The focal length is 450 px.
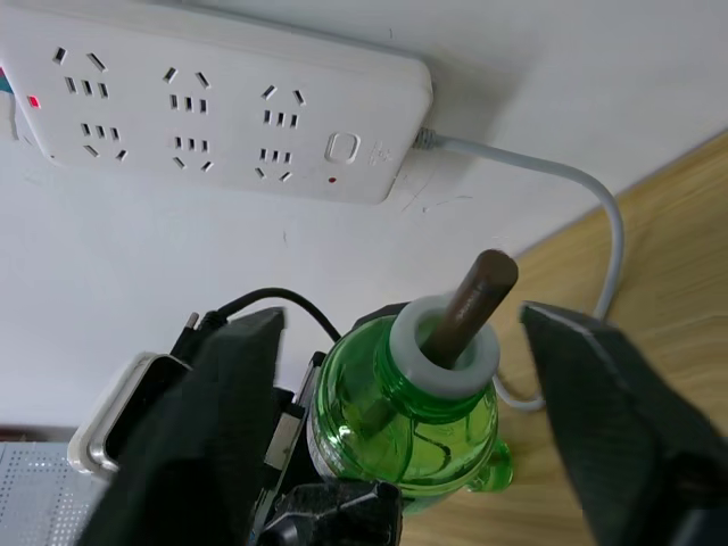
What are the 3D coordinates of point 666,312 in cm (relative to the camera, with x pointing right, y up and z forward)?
(18.8, -2.3, 27.3)

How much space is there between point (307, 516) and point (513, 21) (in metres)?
0.215

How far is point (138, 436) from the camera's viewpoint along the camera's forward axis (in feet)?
0.220

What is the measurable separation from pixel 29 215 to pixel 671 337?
0.436m

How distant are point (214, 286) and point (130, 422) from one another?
28.8 cm

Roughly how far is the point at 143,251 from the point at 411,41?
0.272 metres

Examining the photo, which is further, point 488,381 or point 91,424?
point 91,424

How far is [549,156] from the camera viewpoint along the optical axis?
28.5 centimetres

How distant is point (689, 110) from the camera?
9.93 inches

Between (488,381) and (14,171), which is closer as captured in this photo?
(488,381)

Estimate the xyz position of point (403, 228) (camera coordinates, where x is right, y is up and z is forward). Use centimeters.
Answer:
(3.0, 3.8, 35.9)

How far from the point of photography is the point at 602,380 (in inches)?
2.86

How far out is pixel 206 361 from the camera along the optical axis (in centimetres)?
7.8

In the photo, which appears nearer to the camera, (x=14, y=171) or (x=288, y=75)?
(x=288, y=75)

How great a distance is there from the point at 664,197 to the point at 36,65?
0.354 meters

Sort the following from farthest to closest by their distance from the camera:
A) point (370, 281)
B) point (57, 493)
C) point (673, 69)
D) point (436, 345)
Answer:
point (57, 493), point (370, 281), point (673, 69), point (436, 345)

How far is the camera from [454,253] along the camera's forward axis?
39.8cm

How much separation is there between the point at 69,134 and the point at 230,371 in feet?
0.627

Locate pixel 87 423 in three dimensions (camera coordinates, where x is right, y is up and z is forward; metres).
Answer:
(-0.097, -0.052, 0.153)

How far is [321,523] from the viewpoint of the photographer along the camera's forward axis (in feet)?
0.301

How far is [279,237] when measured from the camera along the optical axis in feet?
1.185

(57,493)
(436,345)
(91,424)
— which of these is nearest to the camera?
(436,345)

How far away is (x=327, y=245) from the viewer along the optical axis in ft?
1.239
